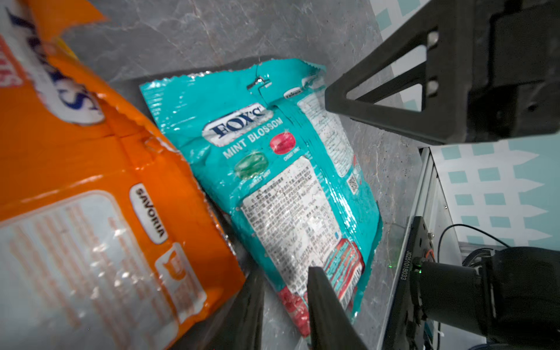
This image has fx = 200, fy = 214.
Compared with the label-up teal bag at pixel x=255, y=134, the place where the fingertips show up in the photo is lower.
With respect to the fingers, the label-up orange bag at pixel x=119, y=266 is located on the left.
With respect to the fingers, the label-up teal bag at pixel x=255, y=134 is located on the left.
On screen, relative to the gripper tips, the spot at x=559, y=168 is higher.
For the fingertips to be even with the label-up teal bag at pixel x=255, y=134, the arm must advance 0.043 m.
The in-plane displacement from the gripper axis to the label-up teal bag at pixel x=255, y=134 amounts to 0.015 m left and 0.056 m up.
